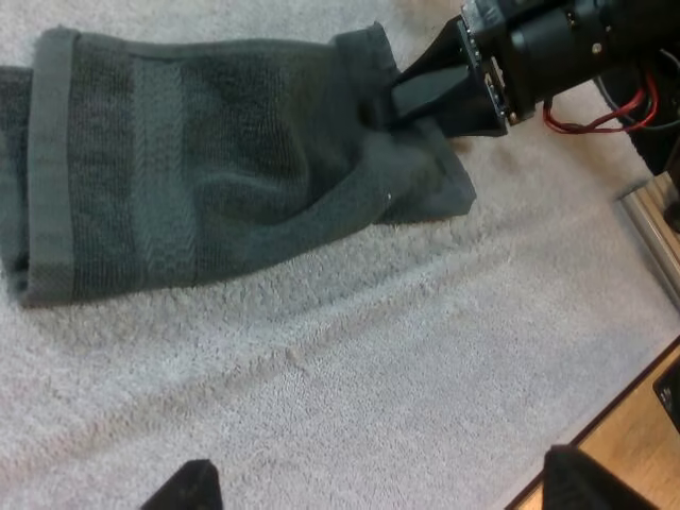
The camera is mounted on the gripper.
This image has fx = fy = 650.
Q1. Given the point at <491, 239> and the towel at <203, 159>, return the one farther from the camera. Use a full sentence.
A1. As for the point at <491, 239> and the towel at <203, 159>, the farther away is the point at <491, 239>.

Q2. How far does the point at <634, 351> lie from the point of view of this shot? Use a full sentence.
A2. Looking through the camera, the point at <634, 351> is about 0.478m away.

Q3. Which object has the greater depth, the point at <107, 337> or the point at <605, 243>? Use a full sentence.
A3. Out of the point at <107, 337> and the point at <605, 243>, the one further from the camera is the point at <605, 243>.

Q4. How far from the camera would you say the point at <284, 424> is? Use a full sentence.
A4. The distance between the lens and the point at <284, 424> is 0.315m.

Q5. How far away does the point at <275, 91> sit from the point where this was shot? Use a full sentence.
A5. The depth at the point at <275, 91> is 0.361m.

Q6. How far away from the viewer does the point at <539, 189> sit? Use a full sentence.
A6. The depth at the point at <539, 189> is 0.480m.

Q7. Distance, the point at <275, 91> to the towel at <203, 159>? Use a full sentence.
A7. distance from the point at <275, 91> to the towel at <203, 159> is roughly 0.059m

